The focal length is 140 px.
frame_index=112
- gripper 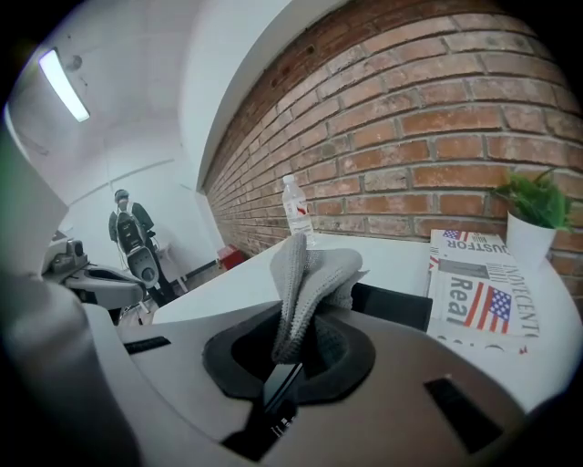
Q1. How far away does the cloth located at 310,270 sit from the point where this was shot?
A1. Approx. 10.5 centimeters

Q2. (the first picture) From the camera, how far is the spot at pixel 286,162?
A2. Approx. 51.5 centimeters

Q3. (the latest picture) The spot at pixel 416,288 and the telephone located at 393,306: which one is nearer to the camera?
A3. The telephone located at 393,306

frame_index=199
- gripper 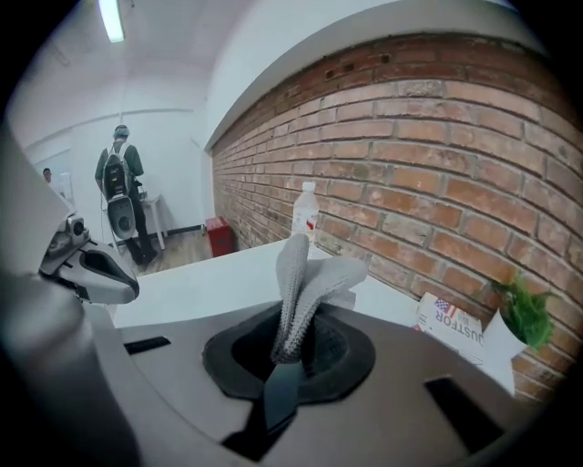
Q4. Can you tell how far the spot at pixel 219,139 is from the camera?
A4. Approx. 140.9 centimeters

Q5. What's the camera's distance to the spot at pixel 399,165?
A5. Approx. 25.6 centimeters

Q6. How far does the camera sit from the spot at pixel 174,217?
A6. Approx. 197.2 centimeters

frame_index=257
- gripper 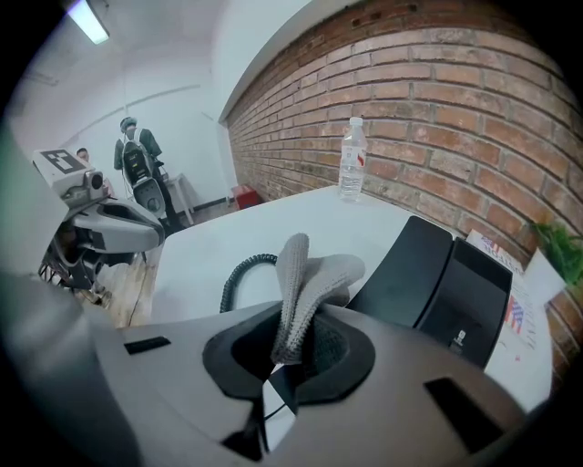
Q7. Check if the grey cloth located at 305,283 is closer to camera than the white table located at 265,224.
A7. Yes

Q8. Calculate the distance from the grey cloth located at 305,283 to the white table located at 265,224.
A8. Approx. 22.7 centimeters

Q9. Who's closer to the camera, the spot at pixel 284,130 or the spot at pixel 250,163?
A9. The spot at pixel 284,130

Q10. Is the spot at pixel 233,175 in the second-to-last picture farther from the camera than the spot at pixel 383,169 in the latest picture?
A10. Yes

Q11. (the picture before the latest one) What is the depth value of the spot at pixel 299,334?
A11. Approx. 7.0 centimeters

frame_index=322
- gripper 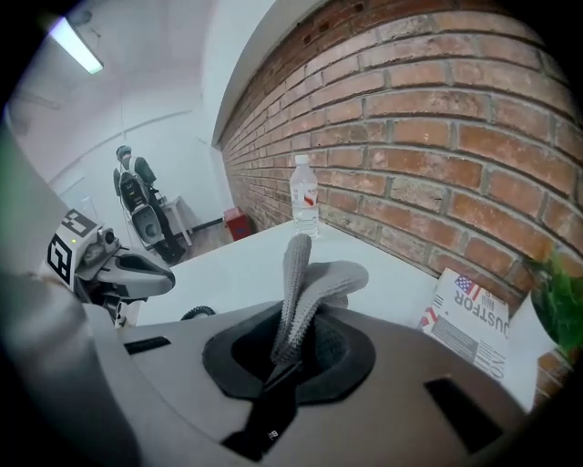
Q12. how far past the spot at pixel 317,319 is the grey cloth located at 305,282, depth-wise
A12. Approx. 2.6 centimeters

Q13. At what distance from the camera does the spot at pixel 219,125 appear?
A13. Approx. 107.8 centimeters

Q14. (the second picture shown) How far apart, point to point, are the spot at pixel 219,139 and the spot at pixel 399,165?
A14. Approx. 193.3 centimeters

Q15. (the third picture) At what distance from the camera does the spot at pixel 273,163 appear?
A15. Approx. 93.6 centimeters

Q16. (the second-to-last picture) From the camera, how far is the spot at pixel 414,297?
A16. Approx. 7.4 centimeters

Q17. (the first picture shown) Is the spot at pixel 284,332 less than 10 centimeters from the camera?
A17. Yes

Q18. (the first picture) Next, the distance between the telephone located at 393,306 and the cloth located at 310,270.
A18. Approx. 6.8 centimeters

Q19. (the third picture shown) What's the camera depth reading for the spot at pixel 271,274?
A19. Approx. 19.1 centimeters

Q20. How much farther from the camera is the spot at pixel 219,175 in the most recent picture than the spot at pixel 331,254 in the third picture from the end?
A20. 173.0 centimeters

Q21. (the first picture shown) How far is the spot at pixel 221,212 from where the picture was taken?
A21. Approx. 164.9 centimeters

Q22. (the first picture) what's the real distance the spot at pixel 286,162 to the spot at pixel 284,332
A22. Approx. 55.9 centimeters

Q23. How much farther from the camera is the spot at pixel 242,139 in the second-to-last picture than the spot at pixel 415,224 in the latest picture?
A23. 110.0 centimeters

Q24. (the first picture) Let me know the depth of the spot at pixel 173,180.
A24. Approx. 185.7 centimeters

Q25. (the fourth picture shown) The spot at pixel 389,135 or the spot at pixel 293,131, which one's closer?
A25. The spot at pixel 389,135

